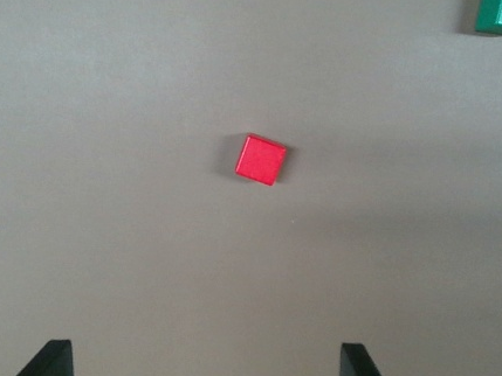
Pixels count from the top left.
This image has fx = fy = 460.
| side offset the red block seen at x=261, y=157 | 4 cm right |
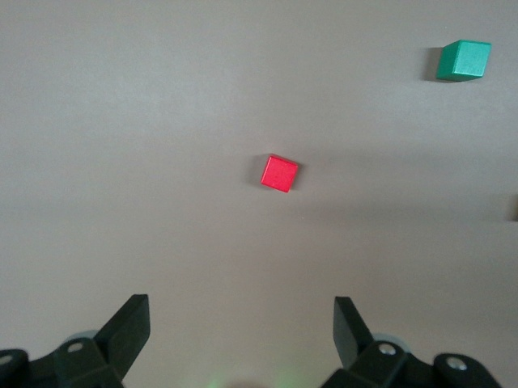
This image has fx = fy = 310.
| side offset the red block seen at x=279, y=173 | 4 cm right |
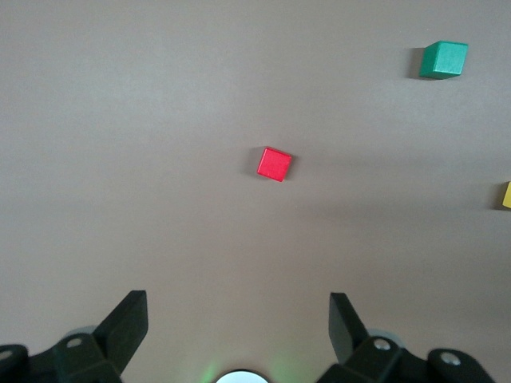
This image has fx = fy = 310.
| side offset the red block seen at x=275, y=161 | 4 cm right |
